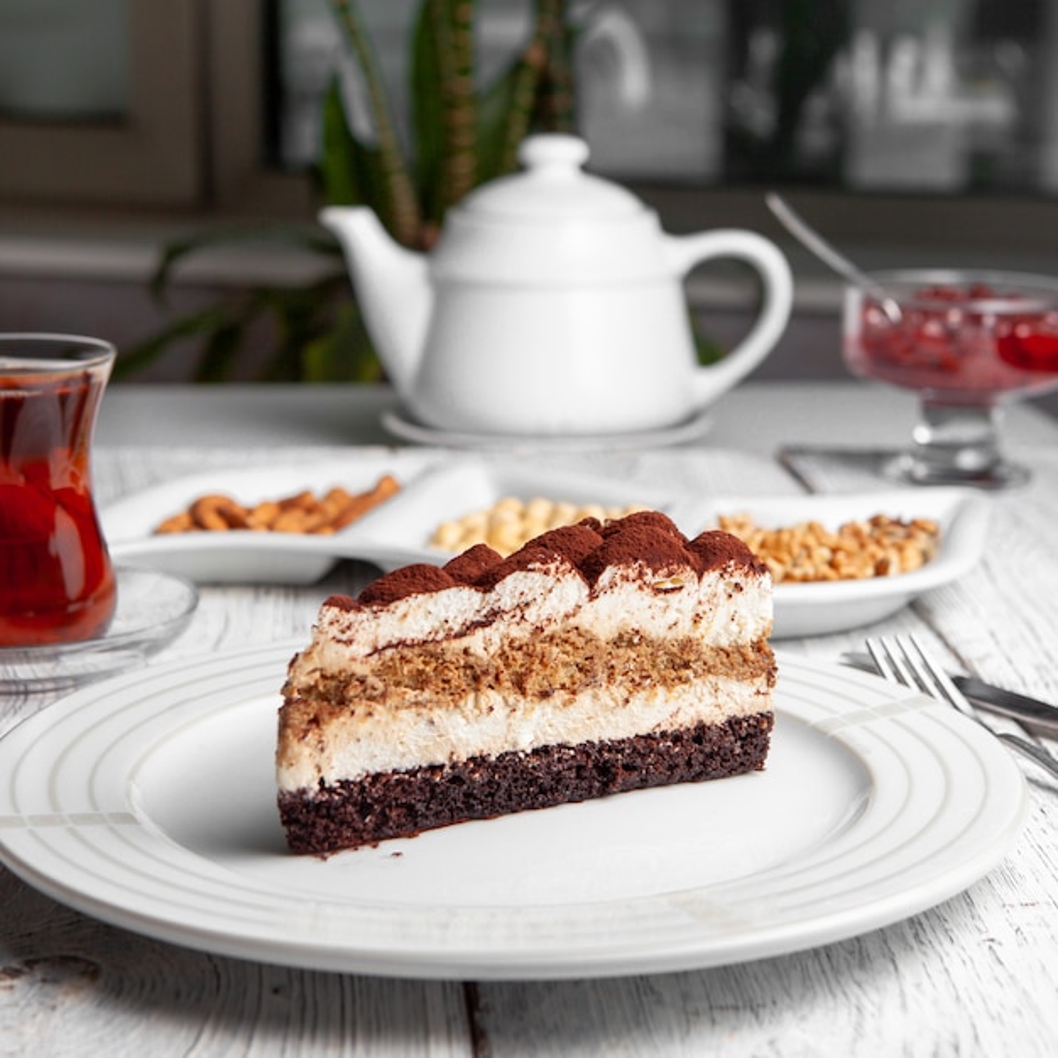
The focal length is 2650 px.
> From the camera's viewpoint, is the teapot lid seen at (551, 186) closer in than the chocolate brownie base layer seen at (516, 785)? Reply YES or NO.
NO
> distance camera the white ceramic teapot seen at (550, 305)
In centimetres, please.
Approximately 112.2 centimetres
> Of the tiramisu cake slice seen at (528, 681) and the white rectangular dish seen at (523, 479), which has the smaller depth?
The tiramisu cake slice
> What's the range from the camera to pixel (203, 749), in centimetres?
Approximately 74.6 centimetres
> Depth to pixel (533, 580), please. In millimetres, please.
Approximately 730 millimetres
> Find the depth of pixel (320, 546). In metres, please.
Approximately 0.895 metres
